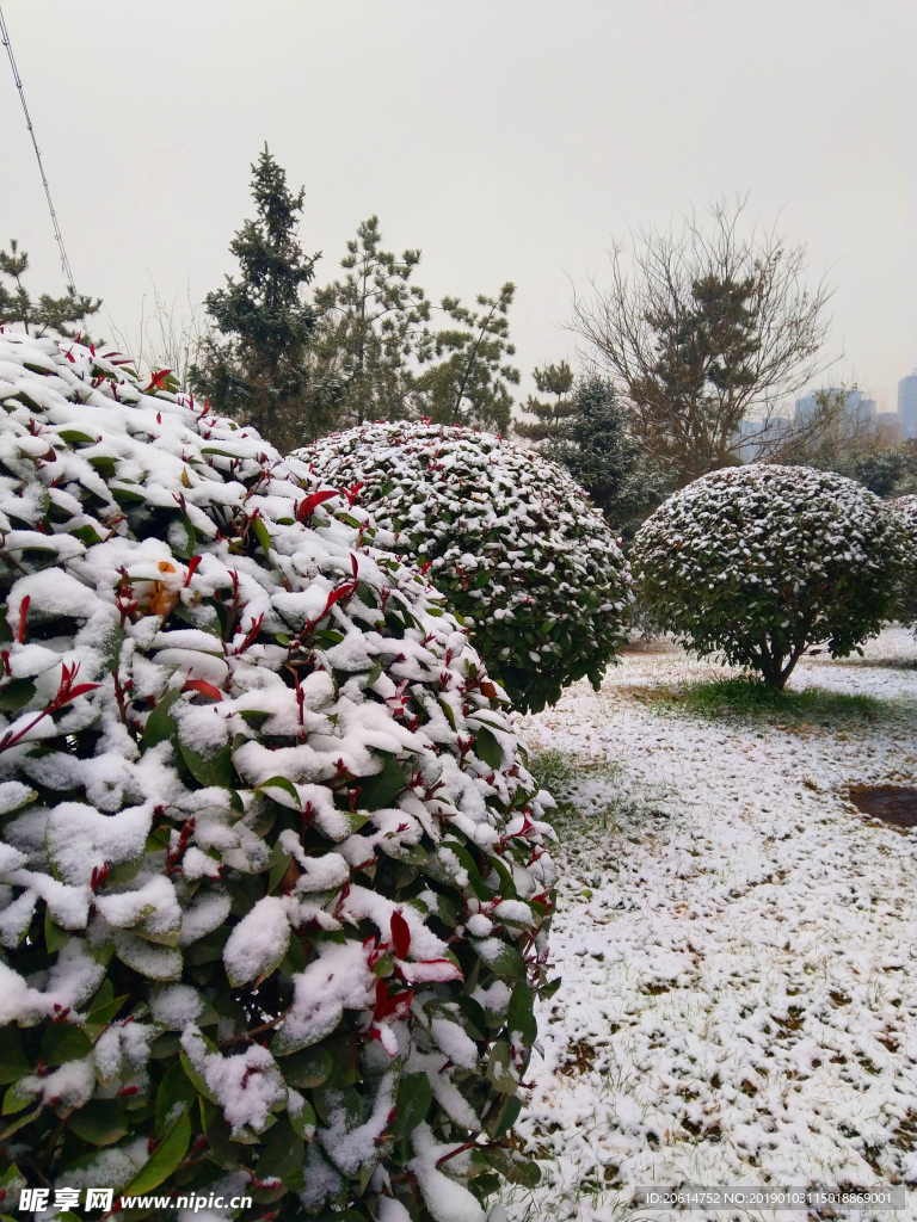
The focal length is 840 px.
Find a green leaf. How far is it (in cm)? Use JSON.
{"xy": [162, 1159], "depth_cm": 63.5}
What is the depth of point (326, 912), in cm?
69.4
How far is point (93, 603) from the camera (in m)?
0.712
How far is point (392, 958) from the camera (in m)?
0.694
